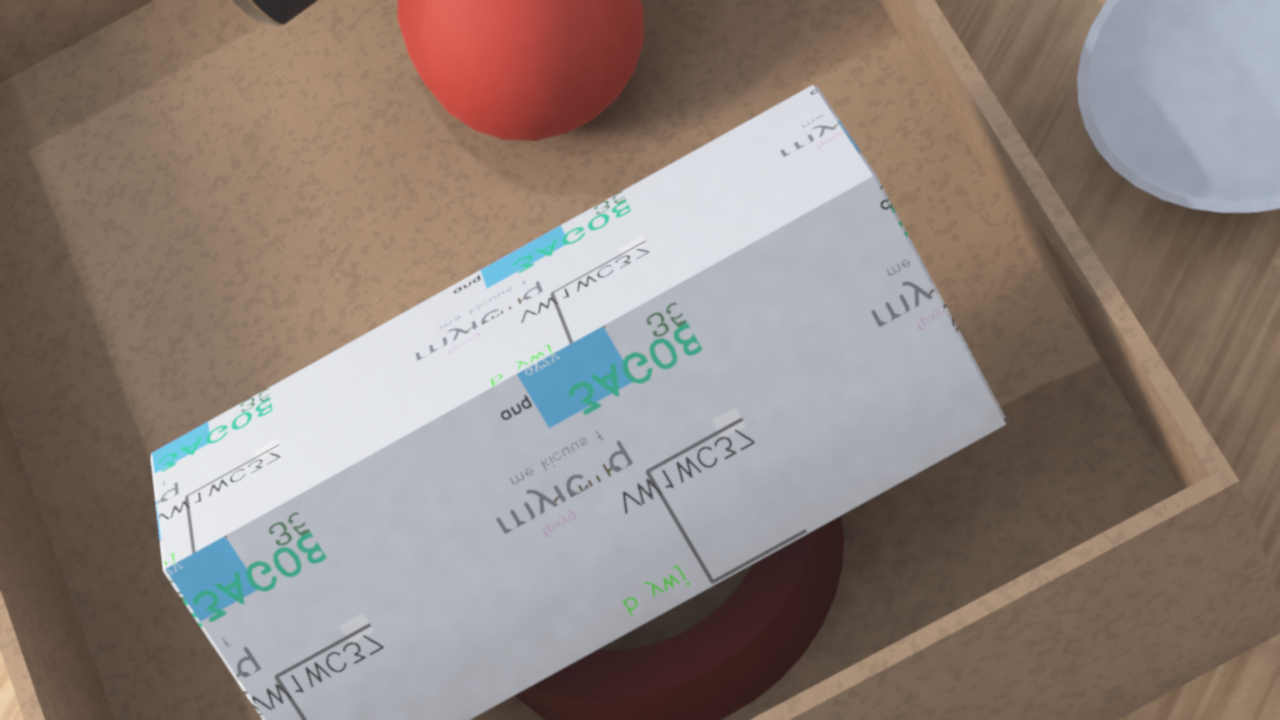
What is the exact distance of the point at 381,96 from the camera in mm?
1135

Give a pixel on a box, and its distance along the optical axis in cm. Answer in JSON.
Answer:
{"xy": [573, 436], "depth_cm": 91.1}

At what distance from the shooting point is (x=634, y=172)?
1088mm

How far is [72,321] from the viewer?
1125 mm

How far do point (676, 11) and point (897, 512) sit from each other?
199 millimetres

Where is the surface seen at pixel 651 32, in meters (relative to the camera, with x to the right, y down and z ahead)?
(0.003, -0.099, 1.116)

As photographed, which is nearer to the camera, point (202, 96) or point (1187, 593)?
point (1187, 593)

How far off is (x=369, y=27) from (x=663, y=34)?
0.327 feet

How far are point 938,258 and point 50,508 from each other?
0.27m

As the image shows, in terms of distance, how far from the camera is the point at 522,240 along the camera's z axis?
1087 millimetres

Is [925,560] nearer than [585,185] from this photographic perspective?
Yes

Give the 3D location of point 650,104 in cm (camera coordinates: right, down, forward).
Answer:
(0.3, -7.6, 110.0)

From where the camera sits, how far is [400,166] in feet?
3.67

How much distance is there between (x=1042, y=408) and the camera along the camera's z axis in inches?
39.38

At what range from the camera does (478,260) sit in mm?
1089

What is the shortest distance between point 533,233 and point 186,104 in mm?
139

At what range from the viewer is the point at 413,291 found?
109.0cm
